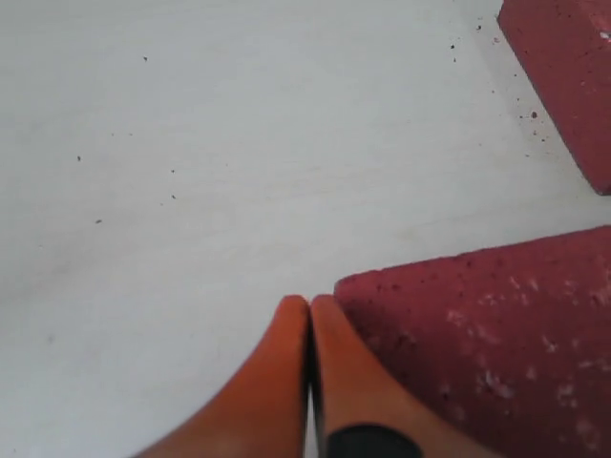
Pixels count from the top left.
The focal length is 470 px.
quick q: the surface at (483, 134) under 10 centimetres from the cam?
nope
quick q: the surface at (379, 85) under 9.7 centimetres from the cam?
nope
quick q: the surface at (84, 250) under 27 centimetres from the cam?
yep
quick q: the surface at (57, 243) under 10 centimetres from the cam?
nope
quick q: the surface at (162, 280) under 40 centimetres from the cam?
yep
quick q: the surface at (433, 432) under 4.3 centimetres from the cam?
nope
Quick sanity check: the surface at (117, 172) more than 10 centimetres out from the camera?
yep
